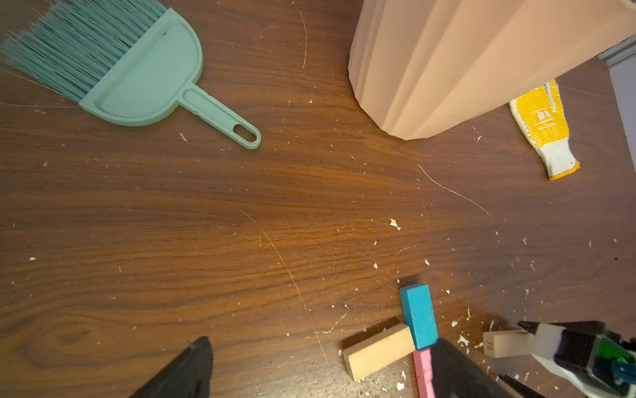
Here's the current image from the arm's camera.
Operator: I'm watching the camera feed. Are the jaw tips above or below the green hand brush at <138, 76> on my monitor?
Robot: Below.
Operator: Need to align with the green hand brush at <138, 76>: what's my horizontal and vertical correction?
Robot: Left by 16.2 centimetres / up by 9.9 centimetres.
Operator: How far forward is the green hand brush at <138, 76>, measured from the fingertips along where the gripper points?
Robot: 17.0 centimetres.
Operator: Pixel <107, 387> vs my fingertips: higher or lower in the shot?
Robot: Lower.
